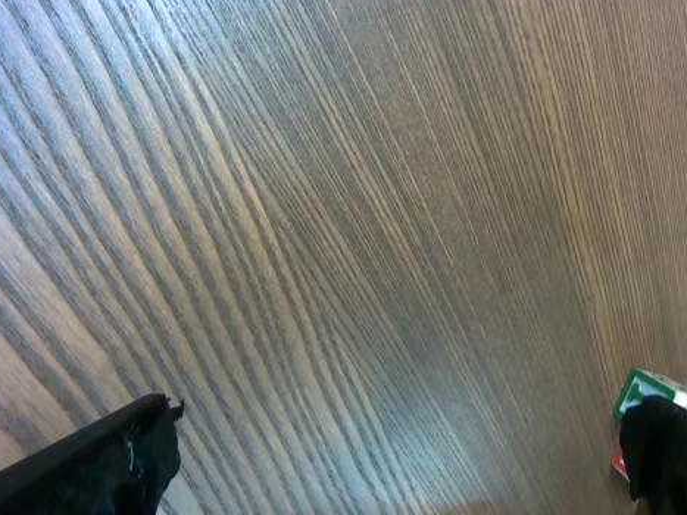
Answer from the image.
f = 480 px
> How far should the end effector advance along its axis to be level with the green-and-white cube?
13.7 cm
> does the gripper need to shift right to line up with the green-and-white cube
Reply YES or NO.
YES
